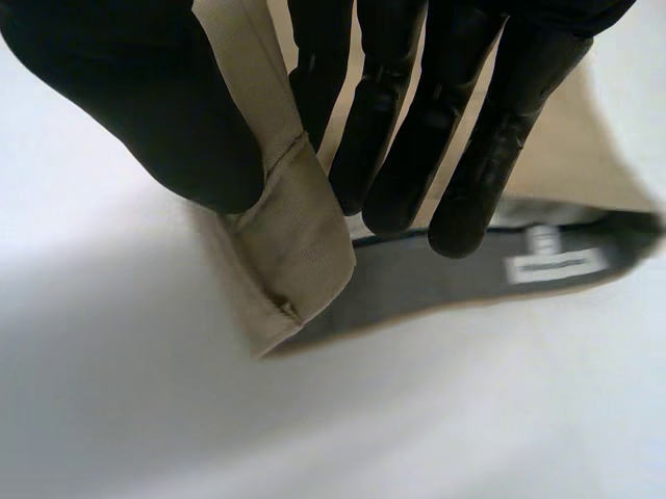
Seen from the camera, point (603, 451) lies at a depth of 34.7 cm.
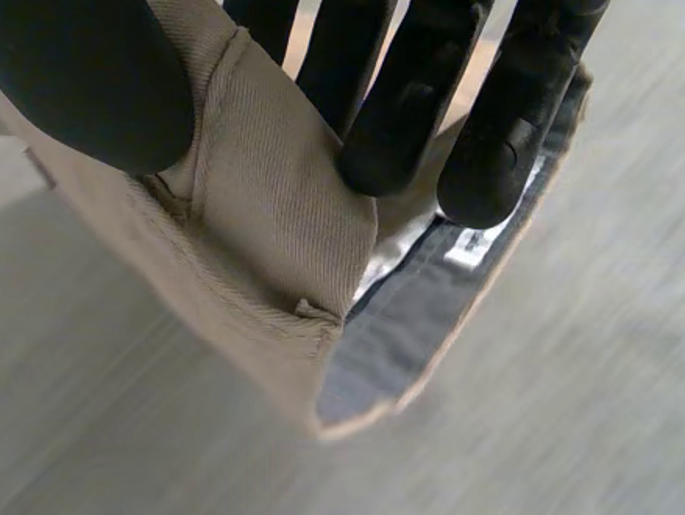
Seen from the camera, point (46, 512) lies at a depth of 49.7 cm.
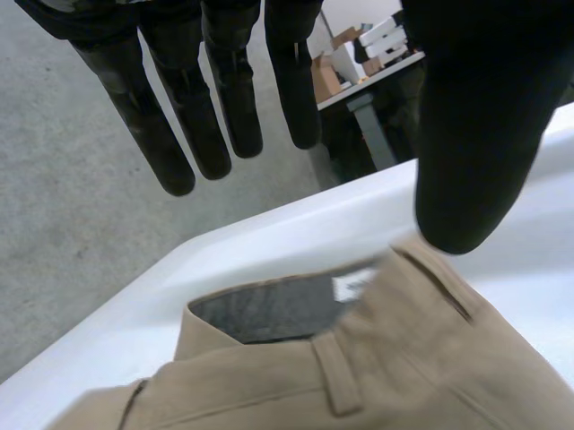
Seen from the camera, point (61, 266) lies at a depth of 64.2 cm.
